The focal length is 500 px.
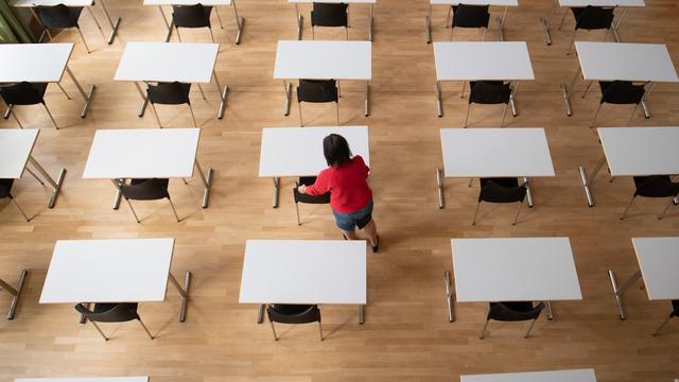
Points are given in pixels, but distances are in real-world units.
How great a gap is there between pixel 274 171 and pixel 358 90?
1797 millimetres

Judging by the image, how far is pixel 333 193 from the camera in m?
3.69

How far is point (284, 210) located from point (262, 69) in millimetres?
1881

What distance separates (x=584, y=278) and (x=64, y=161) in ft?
16.4

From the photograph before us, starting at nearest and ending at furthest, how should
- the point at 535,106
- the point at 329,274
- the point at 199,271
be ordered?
the point at 329,274, the point at 199,271, the point at 535,106

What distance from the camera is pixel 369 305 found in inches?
166

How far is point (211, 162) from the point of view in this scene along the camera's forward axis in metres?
5.00

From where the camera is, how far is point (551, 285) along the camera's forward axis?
139 inches

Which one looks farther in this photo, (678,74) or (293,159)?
(678,74)

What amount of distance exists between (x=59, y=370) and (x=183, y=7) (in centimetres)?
369

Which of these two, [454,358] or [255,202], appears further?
[255,202]

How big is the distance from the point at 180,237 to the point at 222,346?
1.11m

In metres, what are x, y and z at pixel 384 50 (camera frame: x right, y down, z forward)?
(0.52, -1.63, 5.84)

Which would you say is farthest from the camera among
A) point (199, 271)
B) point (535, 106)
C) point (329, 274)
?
point (535, 106)

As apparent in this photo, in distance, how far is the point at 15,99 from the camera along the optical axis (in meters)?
4.85

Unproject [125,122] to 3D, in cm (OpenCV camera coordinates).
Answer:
(-224, -72, 529)

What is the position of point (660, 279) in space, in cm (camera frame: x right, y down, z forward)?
(226, 62, 355)

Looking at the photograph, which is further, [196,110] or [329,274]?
[196,110]

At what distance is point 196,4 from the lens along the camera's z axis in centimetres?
536

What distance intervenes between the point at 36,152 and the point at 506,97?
468 cm

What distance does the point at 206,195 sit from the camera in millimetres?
4766

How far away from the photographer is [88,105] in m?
5.42

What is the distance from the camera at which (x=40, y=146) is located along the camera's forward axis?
5.13 metres
